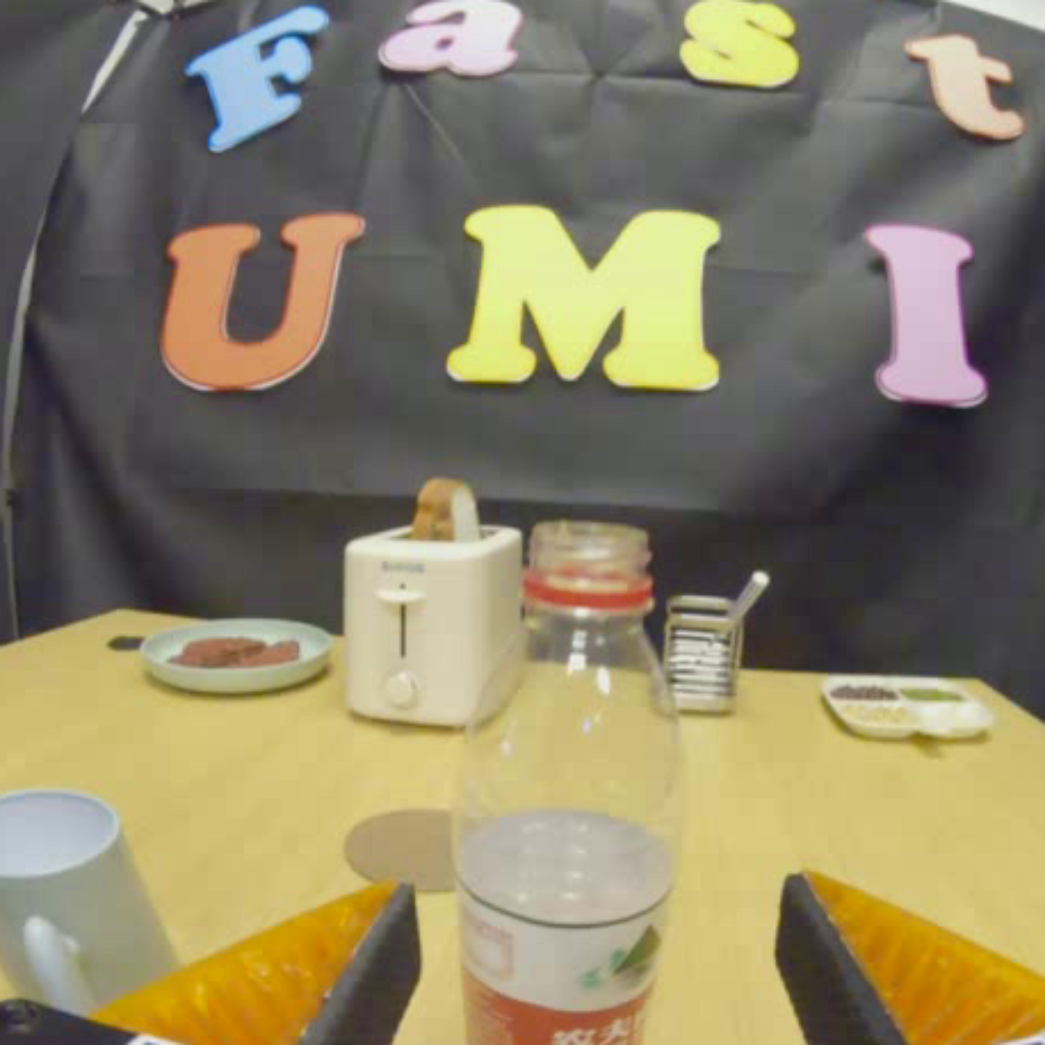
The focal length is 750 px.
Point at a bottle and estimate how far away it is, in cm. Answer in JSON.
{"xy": [566, 811], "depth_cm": 16.7}
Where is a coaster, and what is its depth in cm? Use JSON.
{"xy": [395, 849], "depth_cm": 37.7}
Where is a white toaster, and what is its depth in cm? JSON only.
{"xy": [425, 587], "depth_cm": 56.7}
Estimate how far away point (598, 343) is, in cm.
89.9
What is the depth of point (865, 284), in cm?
85.9
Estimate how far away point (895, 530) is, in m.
0.898
